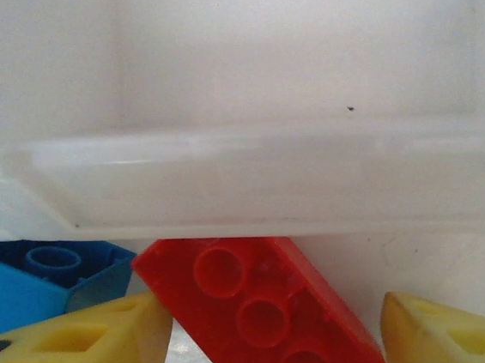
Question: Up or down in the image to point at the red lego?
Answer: up

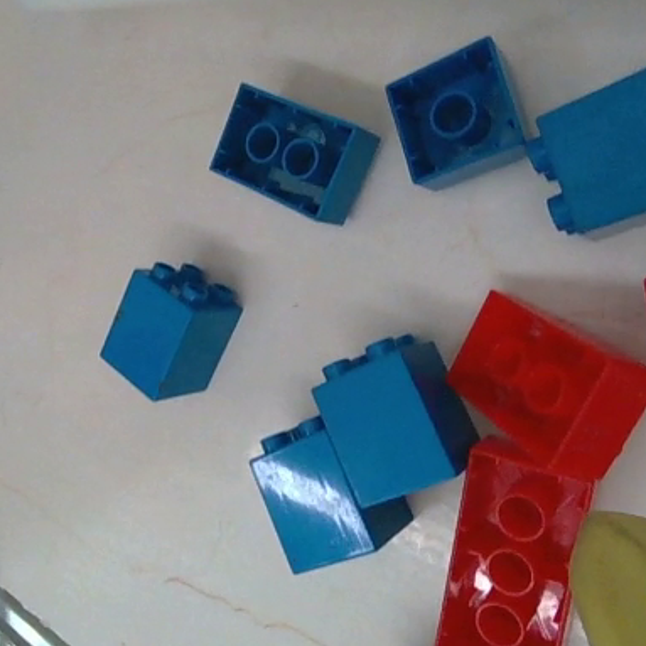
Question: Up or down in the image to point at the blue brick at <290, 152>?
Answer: up

